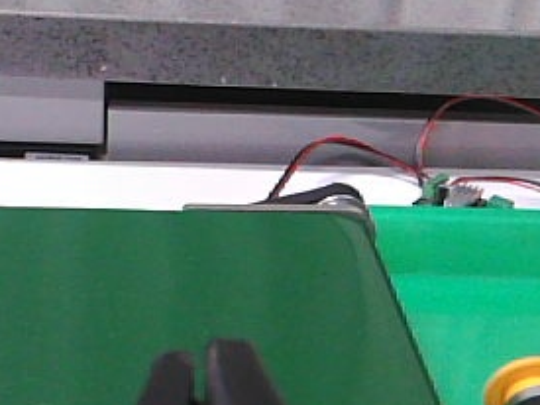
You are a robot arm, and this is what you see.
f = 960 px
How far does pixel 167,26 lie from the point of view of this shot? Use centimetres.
Pixel 167,26 sits about 51.8 cm away.
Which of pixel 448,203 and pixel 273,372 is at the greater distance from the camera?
My answer is pixel 448,203.
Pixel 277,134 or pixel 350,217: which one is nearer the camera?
Pixel 350,217 is in front.
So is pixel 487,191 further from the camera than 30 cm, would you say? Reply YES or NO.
YES
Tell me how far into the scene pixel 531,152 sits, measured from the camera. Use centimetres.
Pixel 531,152 sits about 60.3 cm away.
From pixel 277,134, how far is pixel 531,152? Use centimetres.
Estimated: 15.5 cm.
